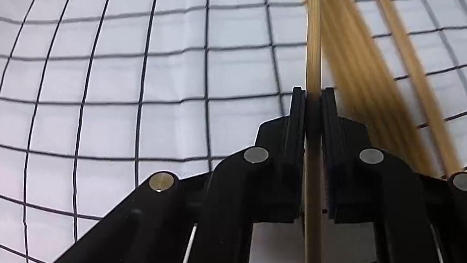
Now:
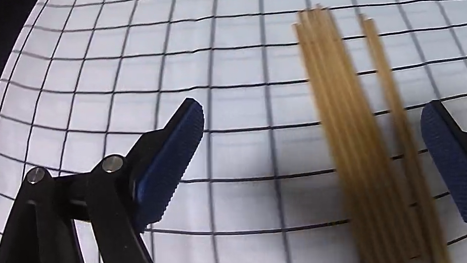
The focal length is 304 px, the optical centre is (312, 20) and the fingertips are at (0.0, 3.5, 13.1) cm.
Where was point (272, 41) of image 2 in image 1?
[275, 1]
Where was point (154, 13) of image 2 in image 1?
out of view
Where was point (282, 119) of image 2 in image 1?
[290, 84]
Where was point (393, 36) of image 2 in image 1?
[404, 1]
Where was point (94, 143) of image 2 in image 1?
[68, 117]
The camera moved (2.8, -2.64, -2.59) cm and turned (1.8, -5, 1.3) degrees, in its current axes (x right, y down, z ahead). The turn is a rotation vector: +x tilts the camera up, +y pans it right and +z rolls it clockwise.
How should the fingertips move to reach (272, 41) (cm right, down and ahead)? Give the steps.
Same point in image 1: (275, 1)
Lens distortion: small
With the camera's turn undone = (275, 1) rotated by (-1.8, 5, -1.3) degrees = (301, 11)
Shift in y = 11 - 41 = -30 px
Pixels from centre = 11 - 20 = -9 px
Depth = (focal length * move down - pixels from centre * move ahead) / shift = (304 * (-2.64) - (-9) * (-2.59)) / (-30) = (-802.56 - 23.31) / (-30) = -825.87 / (-30) = 27.5 cm
Right of the camera = (x - centre x) * depth / focal length = (272 - 312) * 27.5 / 304 = -3.6 cm
Down from the camera = (y - centre y) * depth / focal length = (41 - 20) * 27.5 / 304 = 1.9 cm
Offset = (right, down, depth) - fingertips = (-3.6, 1.9, 27.5) - (0.0, 3.5, 13.1) = (-3.6, -1.6, 14.4) cm
Between the fingers? no
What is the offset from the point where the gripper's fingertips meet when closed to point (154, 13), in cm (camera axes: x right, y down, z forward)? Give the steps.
Same point in image 1: out of view, so can't triangulate
Estimated depth ≈ 28.4 cm
Right of the camera ≈ -16.4 cm
Down from the camera ≈ -0.7 cm
Offset = (right, down, depth) - fingertips = (-16.4, -0.7, 28.4) - (0.0, 3.5, 13.1) = (-16.4, -4.2, 15.3) cm
Between the fingers? no
